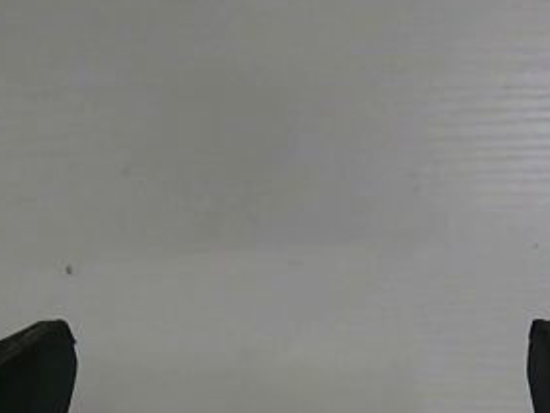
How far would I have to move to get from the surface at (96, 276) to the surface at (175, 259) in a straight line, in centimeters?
2.9 centimeters

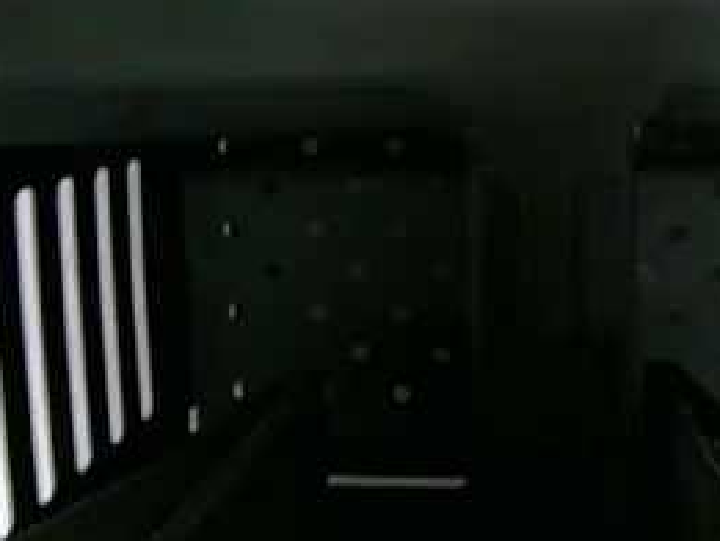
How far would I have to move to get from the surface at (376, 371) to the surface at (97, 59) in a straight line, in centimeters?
12.4 centimeters

